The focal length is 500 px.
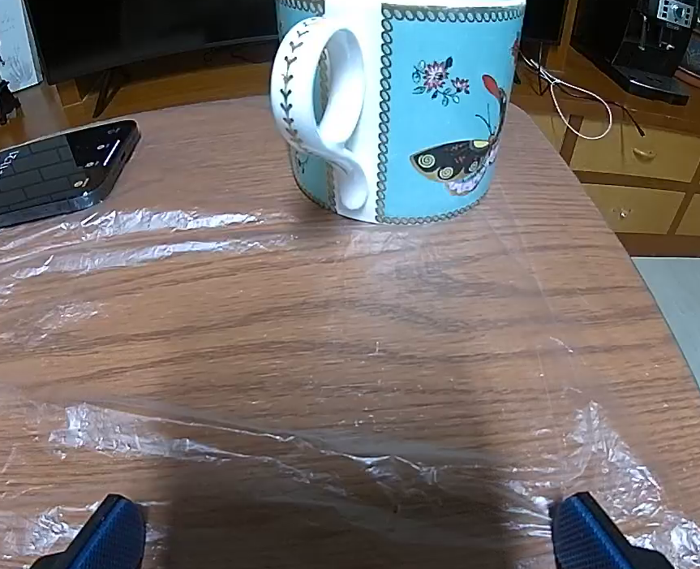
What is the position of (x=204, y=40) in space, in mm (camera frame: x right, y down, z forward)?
(-315, -550, 985)

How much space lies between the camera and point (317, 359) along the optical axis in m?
0.137

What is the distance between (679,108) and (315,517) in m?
1.420

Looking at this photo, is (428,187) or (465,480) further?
(428,187)

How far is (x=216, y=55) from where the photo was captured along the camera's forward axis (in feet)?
3.557

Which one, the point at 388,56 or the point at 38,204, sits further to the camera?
the point at 38,204

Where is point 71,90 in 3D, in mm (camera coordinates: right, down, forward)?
(-665, -498, 1019)

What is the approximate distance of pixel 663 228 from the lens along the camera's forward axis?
4.184 ft

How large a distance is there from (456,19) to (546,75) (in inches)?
43.45

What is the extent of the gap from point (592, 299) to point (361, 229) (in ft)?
0.274

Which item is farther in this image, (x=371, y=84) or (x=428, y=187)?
(x=428, y=187)

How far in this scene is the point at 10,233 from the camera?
0.613 ft

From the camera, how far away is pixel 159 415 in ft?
0.410

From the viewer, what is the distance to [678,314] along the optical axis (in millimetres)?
1184

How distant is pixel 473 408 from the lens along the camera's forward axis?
0.126 metres

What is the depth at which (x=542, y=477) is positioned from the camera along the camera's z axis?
4.38 inches

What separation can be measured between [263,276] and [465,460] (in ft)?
0.282
